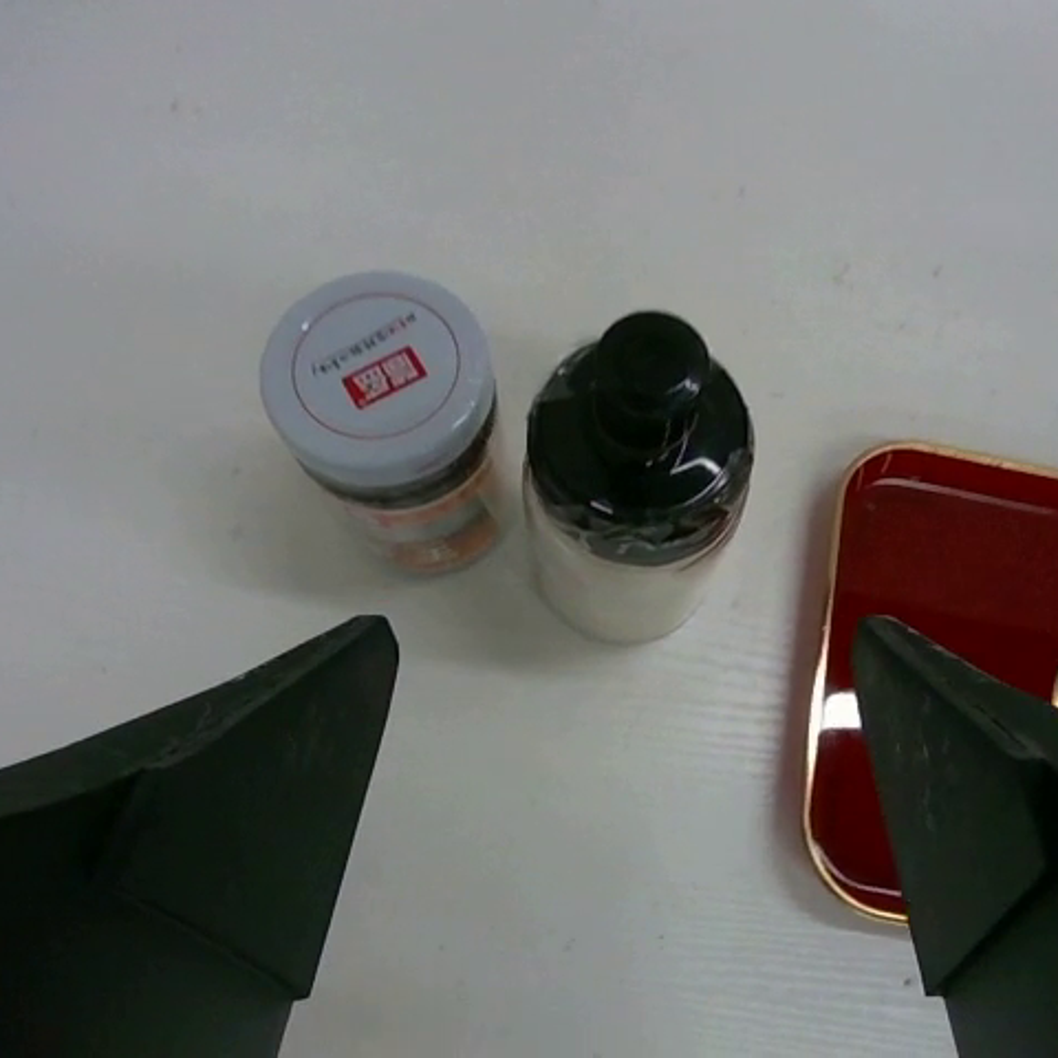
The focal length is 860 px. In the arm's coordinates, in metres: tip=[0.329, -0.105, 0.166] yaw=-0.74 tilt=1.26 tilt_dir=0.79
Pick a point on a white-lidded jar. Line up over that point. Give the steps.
White-lidded jar: at (378, 364)
Where the gripper would land: (585, 756)
Offset right in the picture ≈ -0.062 m
Offset up in the picture ≈ 0.090 m
Picture right, in the arm's axes = (cos(yaw), sin(yaw)) = (cos(-0.74), sin(-0.74)) = (0.738, -0.674)
Picture up, in the arm's axes = (-sin(yaw), cos(yaw)) = (0.674, 0.738)
Move = offset right · picture right + offset up · picture up = -0.062 · (0.738, -0.674) + 0.090 · (0.674, 0.738) = (0.015, 0.108) m
New position = tip + move = (0.329, -0.105) + (0.015, 0.108) = (0.344, 0.003) m
Length of the move = √(0.015² + 0.108²) = 0.109 m
Already lined up (within 0.02 m)? 0.109 ≥ 0.02, so no
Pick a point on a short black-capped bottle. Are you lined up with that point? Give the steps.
Short black-capped bottle: at (642, 424)
Where the gripper would land: (585, 756)
Offset right in the picture ≈ 0.006 m
Offset up in the picture ≈ 0.053 m
Picture right, in the arm's axes = (cos(yaw), sin(yaw)) = (cos(-0.74), sin(-0.74)) = (0.738, -0.674)
Picture up, in the arm's axes = (-sin(yaw), cos(yaw)) = (0.674, 0.738)
Move = offset right · picture right + offset up · picture up = 0.006 · (0.738, -0.674) + 0.053 · (0.674, 0.738) = (0.040, 0.035) m
New position = tip + move = (0.329, -0.105) + (0.040, 0.035) = (0.369, -0.070) m
Length of the move = √(0.040² + 0.035²) = 0.053 m
Lined up (within 0.02 m)? 0.053 ≥ 0.02, so no
